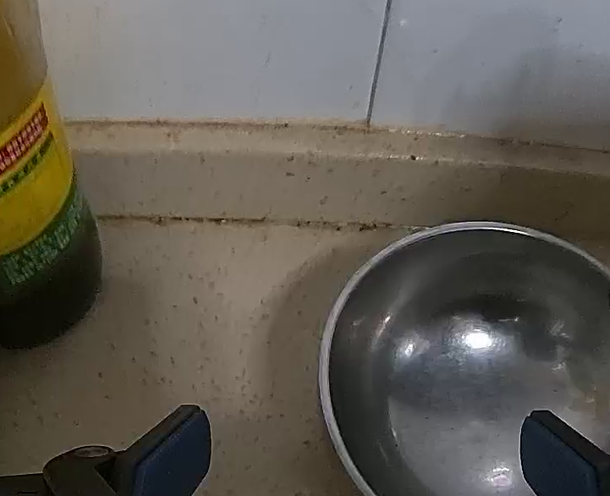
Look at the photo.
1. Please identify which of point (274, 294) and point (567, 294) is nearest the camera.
Point (567, 294), by the look of it.
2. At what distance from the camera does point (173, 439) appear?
122 millimetres, roughly.
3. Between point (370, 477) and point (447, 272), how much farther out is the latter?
42 millimetres more distance.
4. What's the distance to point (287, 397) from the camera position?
227 millimetres.
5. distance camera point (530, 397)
It's roughly 195 millimetres from the lens.
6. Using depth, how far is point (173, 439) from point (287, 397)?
Estimated: 108 millimetres.
